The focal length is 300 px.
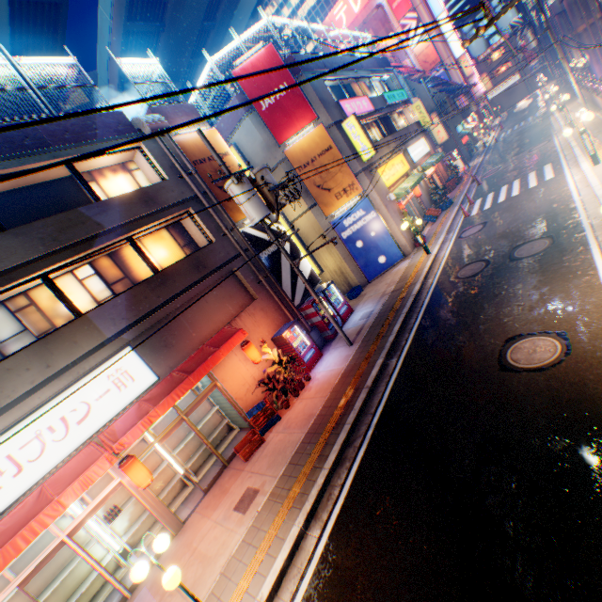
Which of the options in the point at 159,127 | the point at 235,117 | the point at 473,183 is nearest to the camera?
the point at 159,127

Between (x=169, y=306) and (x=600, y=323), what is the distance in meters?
11.8

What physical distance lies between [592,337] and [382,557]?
6.04 metres

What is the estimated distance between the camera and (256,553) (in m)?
6.58

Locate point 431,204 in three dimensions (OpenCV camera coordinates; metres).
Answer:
(10.43, -7.72, 24.11)

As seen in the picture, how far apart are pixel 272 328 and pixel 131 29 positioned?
26468 millimetres

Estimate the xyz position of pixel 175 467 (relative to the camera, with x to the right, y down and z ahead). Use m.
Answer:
(-4.58, 6.06, 10.98)

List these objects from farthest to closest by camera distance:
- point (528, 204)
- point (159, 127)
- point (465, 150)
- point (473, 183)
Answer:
point (465, 150) > point (473, 183) > point (528, 204) > point (159, 127)

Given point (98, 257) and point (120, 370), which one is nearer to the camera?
point (120, 370)

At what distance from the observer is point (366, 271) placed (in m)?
18.2

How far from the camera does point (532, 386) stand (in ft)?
20.2

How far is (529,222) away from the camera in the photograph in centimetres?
1266

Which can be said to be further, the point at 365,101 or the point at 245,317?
the point at 365,101

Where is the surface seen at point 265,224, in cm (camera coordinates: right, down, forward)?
(-132, -287, 1125)

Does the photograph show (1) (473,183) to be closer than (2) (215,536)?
No

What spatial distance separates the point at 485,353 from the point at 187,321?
9642mm

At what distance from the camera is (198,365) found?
10031 millimetres

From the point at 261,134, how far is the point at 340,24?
5581cm

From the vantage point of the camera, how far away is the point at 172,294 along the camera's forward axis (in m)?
10.8

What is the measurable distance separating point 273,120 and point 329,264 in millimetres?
8602

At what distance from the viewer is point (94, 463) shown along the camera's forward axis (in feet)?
24.2

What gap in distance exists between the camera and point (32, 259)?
8.54m

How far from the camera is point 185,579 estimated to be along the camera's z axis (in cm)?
720
